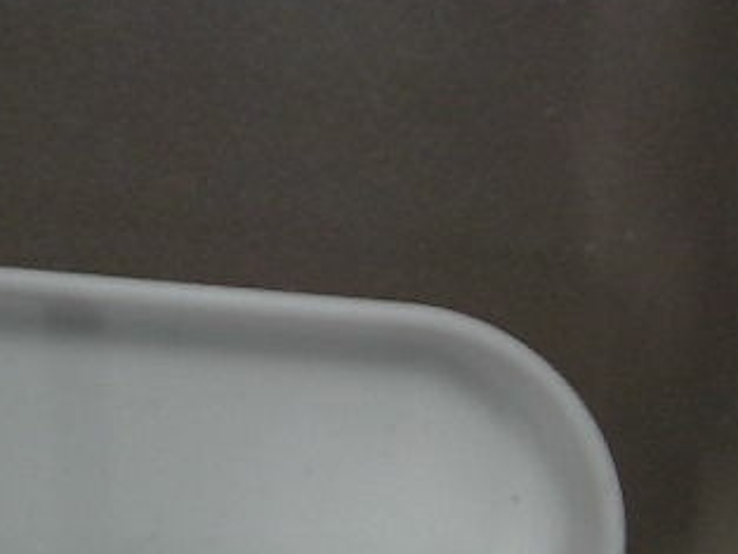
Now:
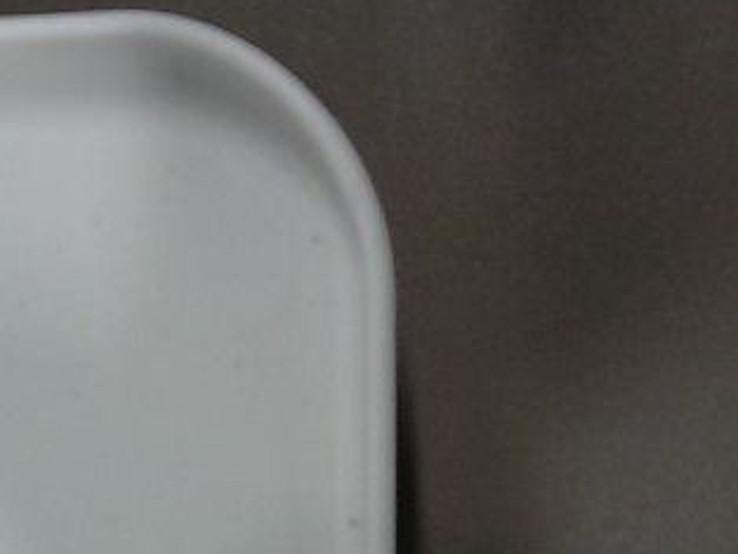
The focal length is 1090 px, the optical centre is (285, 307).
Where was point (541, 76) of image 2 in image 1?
[690, 336]
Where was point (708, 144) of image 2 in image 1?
out of view
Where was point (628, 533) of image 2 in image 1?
out of view
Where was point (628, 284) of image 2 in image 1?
out of view
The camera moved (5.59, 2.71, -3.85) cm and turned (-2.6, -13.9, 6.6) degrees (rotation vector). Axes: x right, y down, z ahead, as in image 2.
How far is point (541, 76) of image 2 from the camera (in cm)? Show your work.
Match in image 1: (690, 336)
Lens distortion: small
Without the rotation = (690, 336) rotated by (2.6, 13.9, -6.6) degrees = (1026, 217)
Disparity in x = 1026 - 541 = 485 px
Pixels from centre = 1026 - 285 = 741 px
Depth = (focal length × move right - pixels from centre × move ahead) / disparity = (1090 × 5.59 - 741 × (-3.85)) / 485 = (6093.1 - (-2852.85)) / 485 = 8945.95 / 485 = 18.4 cm
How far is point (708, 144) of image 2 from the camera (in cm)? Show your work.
Match in image 1: out of view, so can't triangulate
Depth ≈ 18.2 cm
